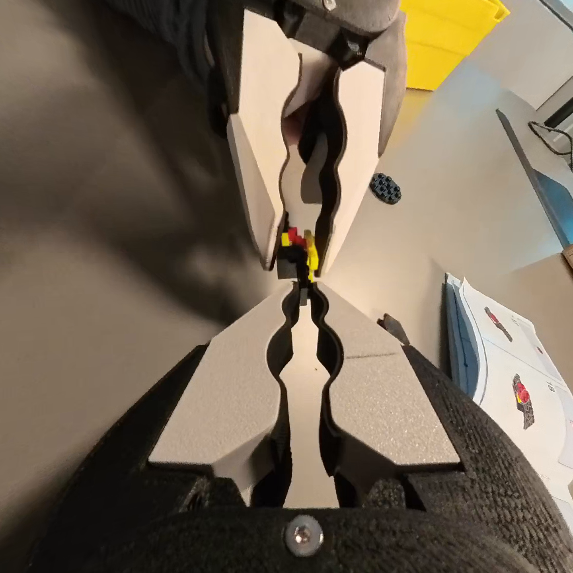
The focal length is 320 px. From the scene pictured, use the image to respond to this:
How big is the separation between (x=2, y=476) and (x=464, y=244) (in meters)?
0.34

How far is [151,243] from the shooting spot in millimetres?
172

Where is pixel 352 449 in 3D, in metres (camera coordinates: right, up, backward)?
(0.015, -0.035, -0.065)

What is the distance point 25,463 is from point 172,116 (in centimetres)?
20.6

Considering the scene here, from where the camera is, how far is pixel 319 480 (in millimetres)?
140

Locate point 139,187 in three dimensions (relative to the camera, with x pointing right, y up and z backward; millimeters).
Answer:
(-79, 53, -187)

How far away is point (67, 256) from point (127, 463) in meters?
0.12

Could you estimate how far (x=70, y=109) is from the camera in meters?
0.20

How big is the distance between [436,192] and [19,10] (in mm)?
334

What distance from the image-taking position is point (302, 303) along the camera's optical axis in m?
0.14

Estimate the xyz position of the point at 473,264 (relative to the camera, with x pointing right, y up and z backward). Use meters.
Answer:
(0.173, 0.019, -0.283)

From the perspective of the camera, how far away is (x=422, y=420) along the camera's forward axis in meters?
0.07

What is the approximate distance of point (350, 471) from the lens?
0.223ft

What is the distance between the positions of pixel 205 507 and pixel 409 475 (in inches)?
1.54

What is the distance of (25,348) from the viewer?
12.8 centimetres

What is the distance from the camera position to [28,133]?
17.7 cm

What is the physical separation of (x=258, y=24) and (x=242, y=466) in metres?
0.16

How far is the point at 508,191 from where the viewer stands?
40.2 centimetres
